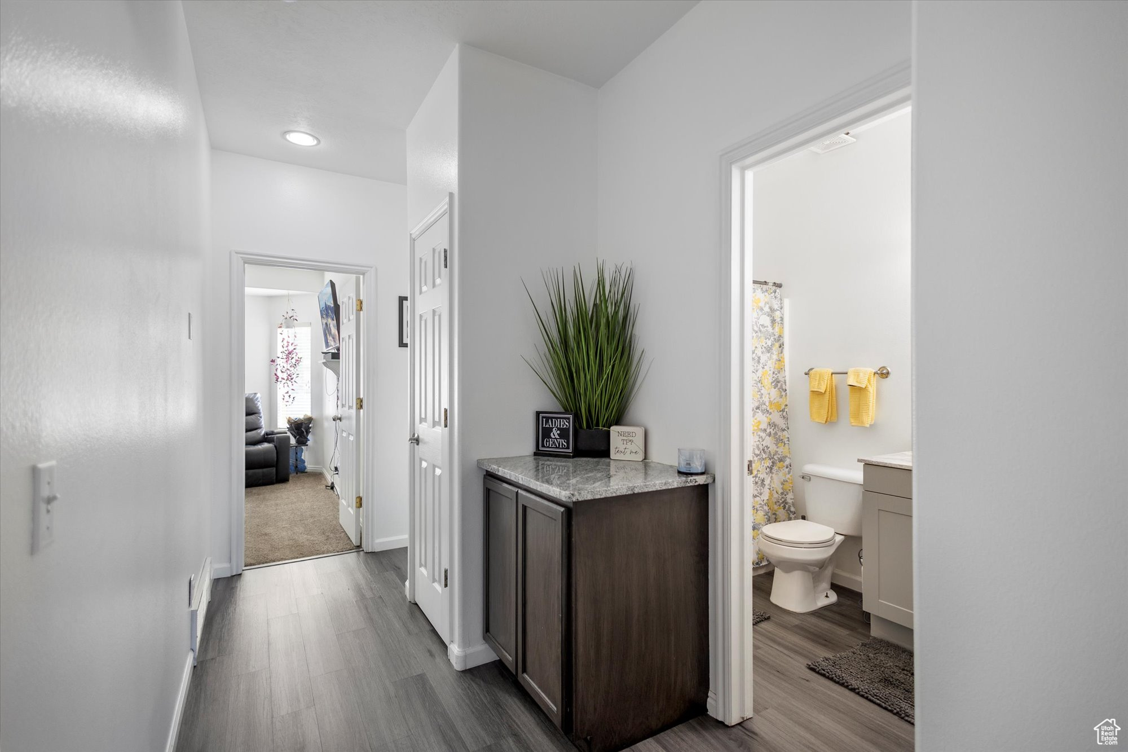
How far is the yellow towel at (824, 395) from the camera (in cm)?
339.1
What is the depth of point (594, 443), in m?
2.498
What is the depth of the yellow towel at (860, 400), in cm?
317.4
